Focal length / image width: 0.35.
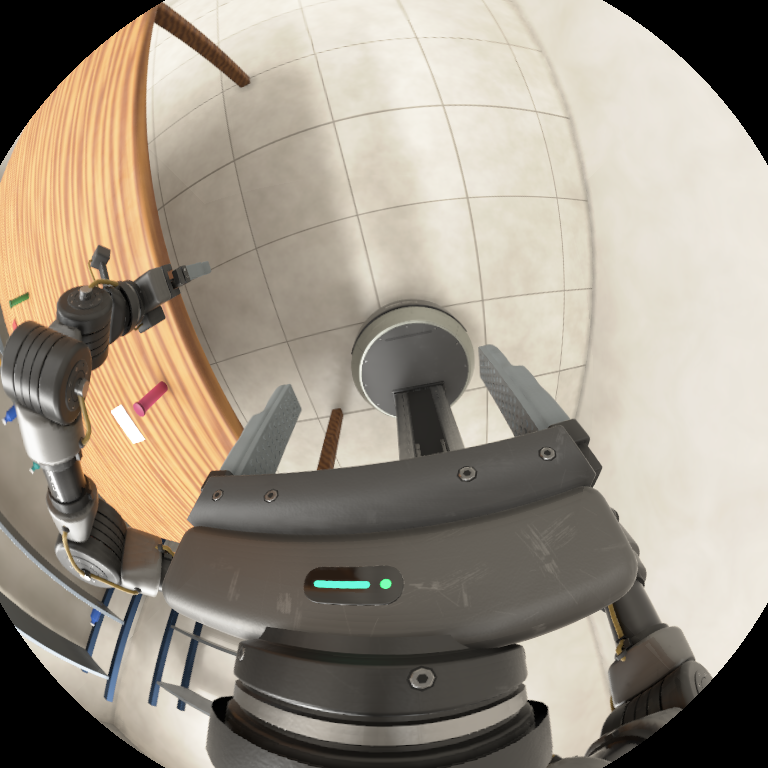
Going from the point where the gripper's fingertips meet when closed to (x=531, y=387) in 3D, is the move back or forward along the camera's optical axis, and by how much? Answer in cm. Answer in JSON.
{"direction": "back", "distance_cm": 5.5}

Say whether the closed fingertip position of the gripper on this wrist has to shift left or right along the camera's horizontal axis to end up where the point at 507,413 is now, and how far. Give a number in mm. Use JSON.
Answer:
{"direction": "right", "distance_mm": 54}

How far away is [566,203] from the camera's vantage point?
903 millimetres

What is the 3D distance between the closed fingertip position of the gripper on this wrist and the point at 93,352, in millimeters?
298

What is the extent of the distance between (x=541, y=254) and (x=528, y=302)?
264 mm

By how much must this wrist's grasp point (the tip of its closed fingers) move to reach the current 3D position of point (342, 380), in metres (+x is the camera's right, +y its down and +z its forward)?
(-0.222, -0.016, 1.261)

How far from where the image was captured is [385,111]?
73.1 centimetres

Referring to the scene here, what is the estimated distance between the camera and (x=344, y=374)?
1.395m

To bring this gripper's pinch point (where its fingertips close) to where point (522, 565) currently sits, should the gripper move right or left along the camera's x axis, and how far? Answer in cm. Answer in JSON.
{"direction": "right", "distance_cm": 2.4}

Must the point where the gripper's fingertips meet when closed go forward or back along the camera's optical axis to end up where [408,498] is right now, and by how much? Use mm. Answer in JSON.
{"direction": "back", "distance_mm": 98}

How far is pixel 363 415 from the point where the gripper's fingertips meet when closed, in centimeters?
139.5

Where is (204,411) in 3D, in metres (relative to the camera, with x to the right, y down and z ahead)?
(-0.371, 0.057, 0.462)

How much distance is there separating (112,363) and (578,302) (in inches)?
76.66

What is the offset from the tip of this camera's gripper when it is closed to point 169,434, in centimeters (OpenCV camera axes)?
(-53.0, 12.7, 34.8)

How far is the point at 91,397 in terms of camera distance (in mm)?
449

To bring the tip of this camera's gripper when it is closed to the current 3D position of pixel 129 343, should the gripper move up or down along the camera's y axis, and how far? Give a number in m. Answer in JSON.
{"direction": "up", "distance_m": 0.084}

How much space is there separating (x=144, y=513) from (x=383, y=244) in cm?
167.3

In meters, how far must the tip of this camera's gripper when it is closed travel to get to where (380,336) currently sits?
0.891

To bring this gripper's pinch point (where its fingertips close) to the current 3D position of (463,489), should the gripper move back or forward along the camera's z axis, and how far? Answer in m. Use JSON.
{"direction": "back", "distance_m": 0.099}

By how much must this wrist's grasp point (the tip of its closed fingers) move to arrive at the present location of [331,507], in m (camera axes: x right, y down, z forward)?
(-0.012, 0.031, -0.096)
